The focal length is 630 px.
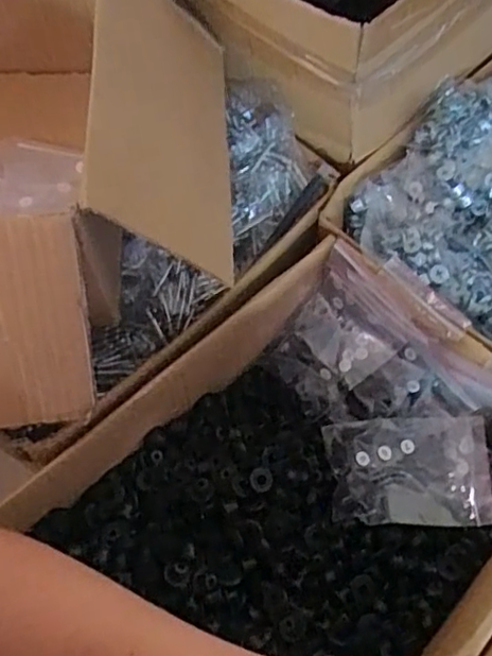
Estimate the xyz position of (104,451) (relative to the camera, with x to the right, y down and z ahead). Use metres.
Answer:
(-0.091, 0.080, 0.426)

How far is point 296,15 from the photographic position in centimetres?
45.3

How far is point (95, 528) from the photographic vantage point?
1.433ft

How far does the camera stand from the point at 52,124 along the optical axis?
59.1 cm

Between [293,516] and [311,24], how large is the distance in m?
0.36

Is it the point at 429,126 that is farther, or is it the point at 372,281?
the point at 429,126

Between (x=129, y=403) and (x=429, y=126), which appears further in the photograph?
(x=429, y=126)

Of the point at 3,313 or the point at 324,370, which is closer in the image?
the point at 3,313

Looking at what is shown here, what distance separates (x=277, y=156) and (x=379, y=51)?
0.12 metres

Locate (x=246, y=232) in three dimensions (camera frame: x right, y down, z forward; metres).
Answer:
(0.001, -0.079, 0.519)

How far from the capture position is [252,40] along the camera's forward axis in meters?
0.50

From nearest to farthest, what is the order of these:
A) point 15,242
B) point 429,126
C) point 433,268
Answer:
point 15,242, point 433,268, point 429,126

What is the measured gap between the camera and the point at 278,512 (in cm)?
45.1

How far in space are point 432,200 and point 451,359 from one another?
0.491 ft

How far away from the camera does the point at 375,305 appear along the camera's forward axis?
46.6cm

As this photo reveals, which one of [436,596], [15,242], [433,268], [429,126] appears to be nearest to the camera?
[15,242]

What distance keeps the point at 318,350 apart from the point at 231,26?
0.883ft

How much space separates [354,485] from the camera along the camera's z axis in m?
0.45

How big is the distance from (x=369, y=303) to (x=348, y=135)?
151mm

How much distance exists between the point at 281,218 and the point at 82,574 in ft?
1.03

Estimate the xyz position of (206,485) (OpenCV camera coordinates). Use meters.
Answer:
(-0.027, 0.111, 0.454)

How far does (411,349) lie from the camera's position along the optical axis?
0.47 metres

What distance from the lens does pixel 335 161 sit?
53.2 centimetres
